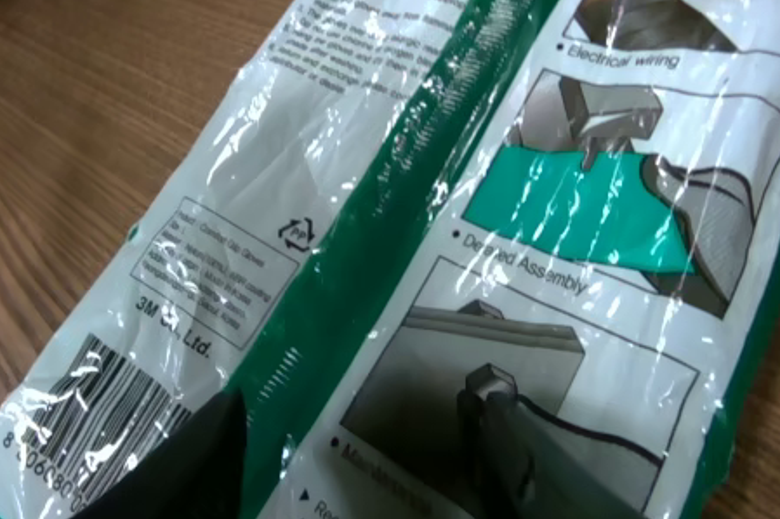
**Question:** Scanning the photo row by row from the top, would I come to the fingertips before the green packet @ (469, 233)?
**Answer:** no

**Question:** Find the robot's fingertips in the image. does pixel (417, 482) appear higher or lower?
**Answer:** lower

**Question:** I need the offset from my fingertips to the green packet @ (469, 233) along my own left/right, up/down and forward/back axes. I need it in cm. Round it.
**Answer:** right 2 / up 2 / forward 3

